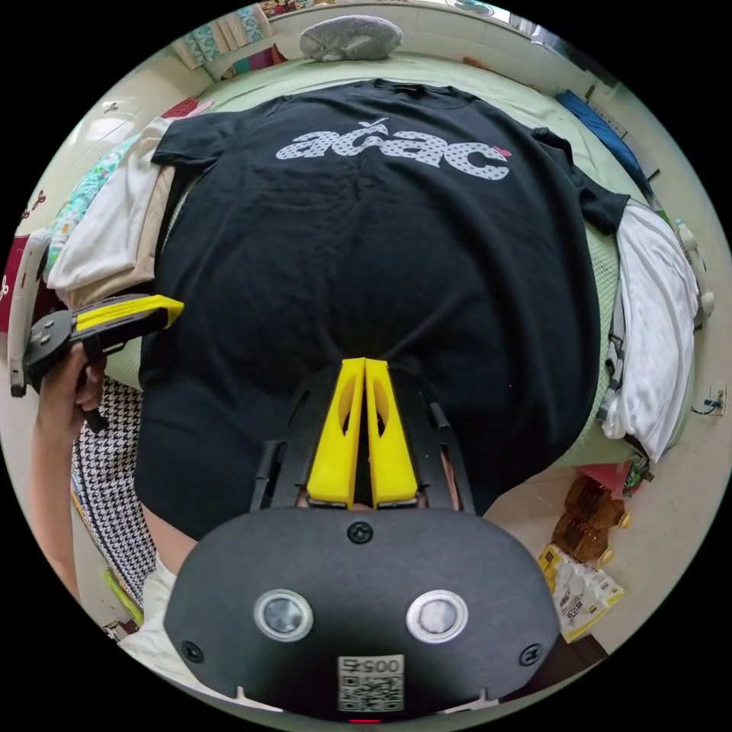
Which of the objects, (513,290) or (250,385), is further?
(250,385)

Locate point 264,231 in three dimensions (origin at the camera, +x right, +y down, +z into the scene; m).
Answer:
(-0.098, -0.130, 0.162)

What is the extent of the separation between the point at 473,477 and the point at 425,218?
23.1 cm

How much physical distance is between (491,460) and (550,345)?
10.9 centimetres

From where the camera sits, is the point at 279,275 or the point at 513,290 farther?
the point at 279,275

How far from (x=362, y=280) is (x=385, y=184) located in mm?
107

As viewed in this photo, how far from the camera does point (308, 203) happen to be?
0.159 metres

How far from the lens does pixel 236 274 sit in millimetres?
160

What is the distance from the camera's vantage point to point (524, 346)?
13.4 cm

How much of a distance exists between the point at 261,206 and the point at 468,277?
21.1 cm

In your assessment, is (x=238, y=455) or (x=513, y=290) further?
(x=238, y=455)

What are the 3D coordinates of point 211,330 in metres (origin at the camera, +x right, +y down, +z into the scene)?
(-0.146, -0.036, 0.164)

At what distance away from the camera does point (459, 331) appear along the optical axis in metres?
0.143

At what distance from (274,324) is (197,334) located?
0.093 metres

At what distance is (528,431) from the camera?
0.461 feet

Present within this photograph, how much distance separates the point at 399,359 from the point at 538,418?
4.92 inches

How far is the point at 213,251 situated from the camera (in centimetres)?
16.6

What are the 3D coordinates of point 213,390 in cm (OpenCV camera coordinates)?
(-14.3, 2.0, 16.5)

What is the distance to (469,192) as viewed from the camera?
0.143 metres

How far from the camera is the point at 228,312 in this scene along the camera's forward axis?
0.161m

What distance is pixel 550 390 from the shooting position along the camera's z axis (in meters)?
0.132
